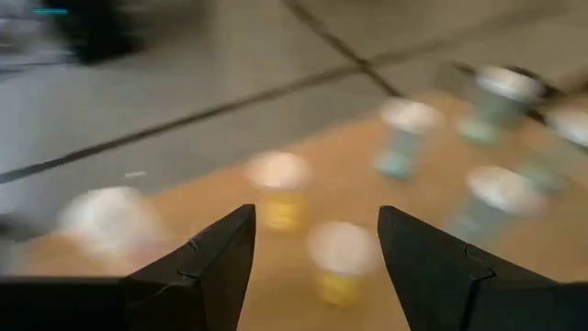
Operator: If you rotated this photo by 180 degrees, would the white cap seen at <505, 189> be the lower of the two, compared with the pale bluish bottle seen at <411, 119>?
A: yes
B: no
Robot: B: no
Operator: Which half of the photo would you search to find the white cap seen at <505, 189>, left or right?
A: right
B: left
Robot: A: right
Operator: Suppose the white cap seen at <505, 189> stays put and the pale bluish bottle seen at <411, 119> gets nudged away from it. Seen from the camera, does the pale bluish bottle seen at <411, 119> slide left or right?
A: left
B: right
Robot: A: left
